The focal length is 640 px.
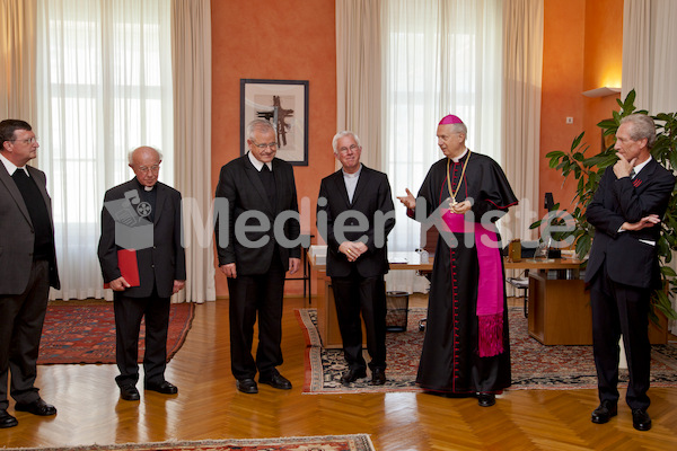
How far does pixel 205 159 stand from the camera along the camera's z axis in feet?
25.8

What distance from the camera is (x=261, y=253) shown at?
4.30 metres

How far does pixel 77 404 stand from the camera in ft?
13.6

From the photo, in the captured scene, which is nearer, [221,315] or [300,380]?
[300,380]

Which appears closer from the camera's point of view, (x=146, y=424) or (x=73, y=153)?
(x=146, y=424)

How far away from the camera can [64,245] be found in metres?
7.73

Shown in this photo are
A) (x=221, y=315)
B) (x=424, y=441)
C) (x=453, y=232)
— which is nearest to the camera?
(x=424, y=441)

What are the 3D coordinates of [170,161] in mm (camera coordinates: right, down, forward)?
(-2070, -787, 7945)

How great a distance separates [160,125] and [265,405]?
187 inches

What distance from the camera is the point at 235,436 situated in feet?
11.8

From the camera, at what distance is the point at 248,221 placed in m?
4.28

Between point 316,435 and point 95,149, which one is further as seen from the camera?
point 95,149

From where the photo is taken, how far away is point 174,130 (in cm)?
775

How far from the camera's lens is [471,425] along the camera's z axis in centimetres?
379

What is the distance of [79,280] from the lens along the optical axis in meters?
7.84

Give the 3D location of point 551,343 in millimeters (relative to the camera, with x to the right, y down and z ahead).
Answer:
(1897, 1052, 5738)

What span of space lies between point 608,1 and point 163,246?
6.31 m

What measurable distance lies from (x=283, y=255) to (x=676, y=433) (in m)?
2.61

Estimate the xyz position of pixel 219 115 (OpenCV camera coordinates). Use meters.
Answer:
(-1.48, -1.37, 7.99)

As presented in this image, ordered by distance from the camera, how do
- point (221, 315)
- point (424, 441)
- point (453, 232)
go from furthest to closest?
point (221, 315) > point (453, 232) > point (424, 441)

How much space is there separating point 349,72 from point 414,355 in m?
3.96

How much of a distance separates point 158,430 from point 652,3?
6.19 meters

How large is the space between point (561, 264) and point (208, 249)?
4.28 meters
